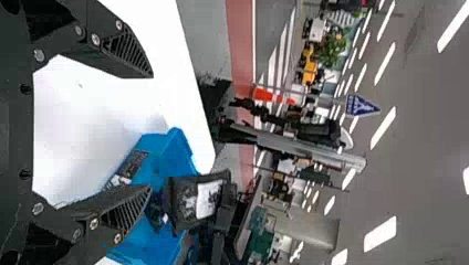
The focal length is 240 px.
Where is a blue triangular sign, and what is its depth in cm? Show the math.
Position in the image: (361, 107)
Endpoints: (346, 105), (375, 105)
Size in pixels = 375 - 346 = 29 px
Real size ≈ 42.4 cm
Distance from the camera = focal length × real size / size in pixels = 240 × 42.4 / 29 = 350.9 cm
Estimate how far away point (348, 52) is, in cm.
1107.2
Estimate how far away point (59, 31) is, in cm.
11.0
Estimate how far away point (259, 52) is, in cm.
400.2
